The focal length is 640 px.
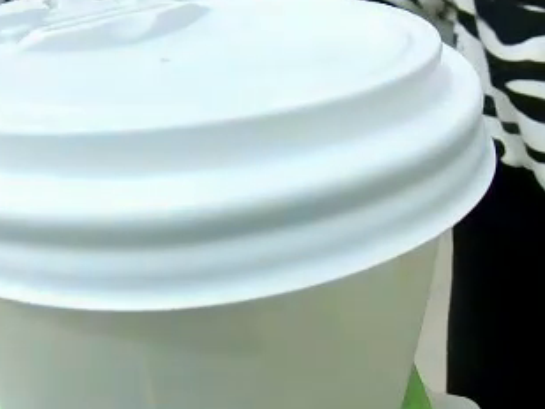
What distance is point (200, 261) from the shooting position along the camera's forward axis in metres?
0.060

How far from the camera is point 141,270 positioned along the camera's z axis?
0.195 feet

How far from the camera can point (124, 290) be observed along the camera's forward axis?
60 millimetres

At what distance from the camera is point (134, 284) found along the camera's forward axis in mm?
59
